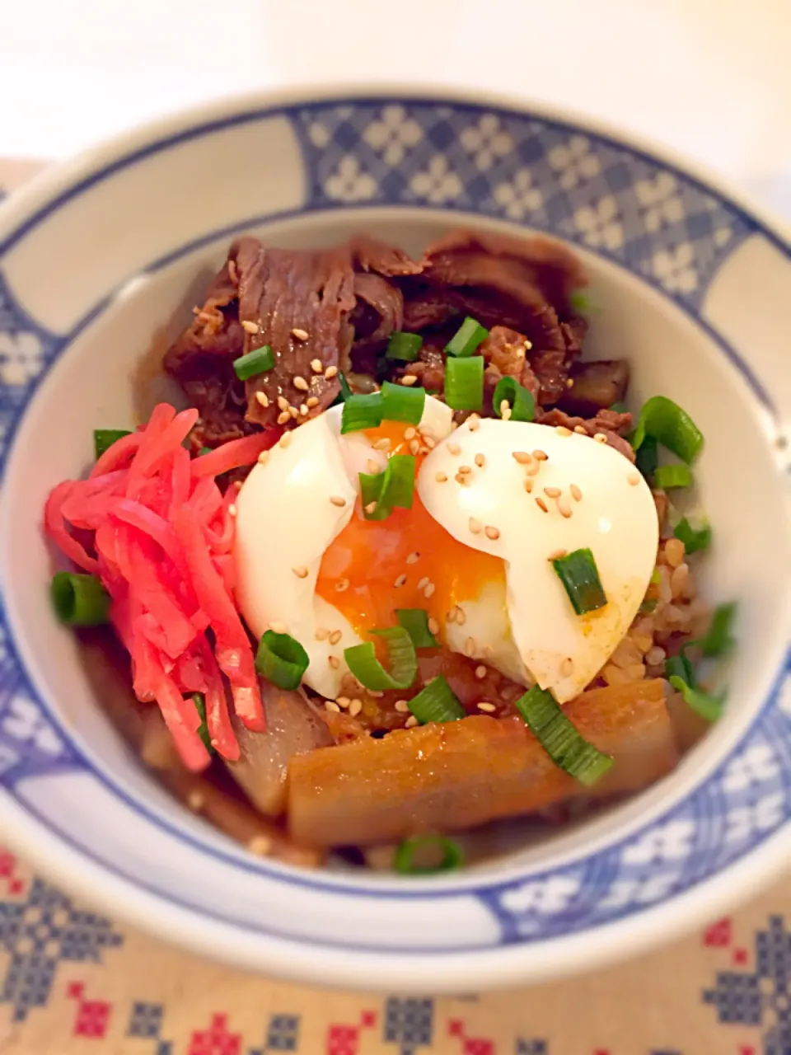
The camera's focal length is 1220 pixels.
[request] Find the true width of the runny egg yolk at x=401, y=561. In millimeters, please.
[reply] 32 millimeters
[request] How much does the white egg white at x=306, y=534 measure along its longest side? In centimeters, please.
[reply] 4.8 centimeters
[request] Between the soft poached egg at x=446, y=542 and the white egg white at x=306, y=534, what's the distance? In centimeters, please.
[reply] 2.5 centimeters
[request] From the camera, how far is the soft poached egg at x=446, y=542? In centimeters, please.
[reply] 21.8 centimeters
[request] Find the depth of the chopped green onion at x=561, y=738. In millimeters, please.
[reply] 209 millimeters
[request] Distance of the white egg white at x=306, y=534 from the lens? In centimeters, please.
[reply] 21.2 centimeters
